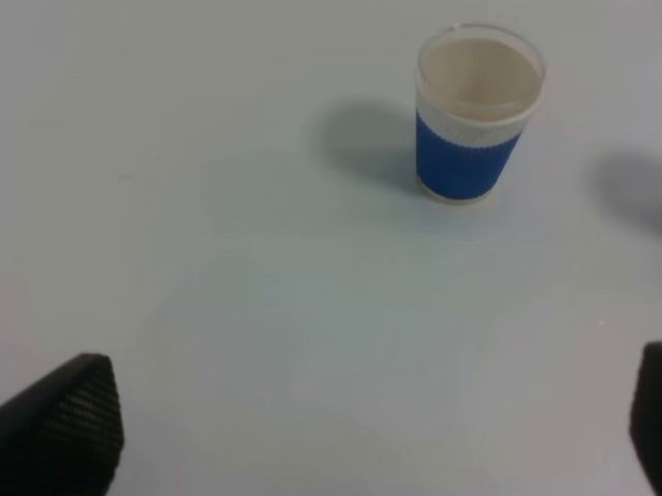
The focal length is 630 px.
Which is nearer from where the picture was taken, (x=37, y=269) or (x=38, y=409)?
(x=38, y=409)

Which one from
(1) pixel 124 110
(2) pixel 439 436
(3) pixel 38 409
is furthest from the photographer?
(1) pixel 124 110

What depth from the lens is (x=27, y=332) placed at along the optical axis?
368mm

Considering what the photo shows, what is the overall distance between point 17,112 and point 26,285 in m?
0.151

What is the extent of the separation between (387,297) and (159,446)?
0.497 ft

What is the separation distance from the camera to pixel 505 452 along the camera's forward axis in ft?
1.077

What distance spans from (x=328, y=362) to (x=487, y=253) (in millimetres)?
123

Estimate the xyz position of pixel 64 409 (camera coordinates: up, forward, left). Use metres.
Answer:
(-0.026, 0.104, 0.045)

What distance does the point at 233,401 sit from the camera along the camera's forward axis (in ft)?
1.128

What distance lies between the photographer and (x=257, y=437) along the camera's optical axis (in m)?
0.334

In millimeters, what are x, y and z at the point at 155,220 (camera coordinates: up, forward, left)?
(20, 408, 117)

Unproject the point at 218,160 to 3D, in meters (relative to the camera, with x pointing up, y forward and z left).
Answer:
(0.063, 0.434, 0.082)

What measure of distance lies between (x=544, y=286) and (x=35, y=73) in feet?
1.313

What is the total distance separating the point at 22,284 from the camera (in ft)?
1.258

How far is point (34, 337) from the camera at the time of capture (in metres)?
0.366

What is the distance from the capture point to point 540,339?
0.362m

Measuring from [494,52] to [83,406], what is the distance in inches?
11.99

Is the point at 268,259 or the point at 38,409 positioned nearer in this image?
the point at 38,409

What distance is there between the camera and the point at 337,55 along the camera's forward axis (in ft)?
1.608

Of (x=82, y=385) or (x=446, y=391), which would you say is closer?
(x=82, y=385)

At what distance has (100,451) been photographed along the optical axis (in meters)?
0.117

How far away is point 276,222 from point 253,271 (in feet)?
0.126

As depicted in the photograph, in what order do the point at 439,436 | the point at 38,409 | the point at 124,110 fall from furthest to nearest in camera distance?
the point at 124,110
the point at 439,436
the point at 38,409
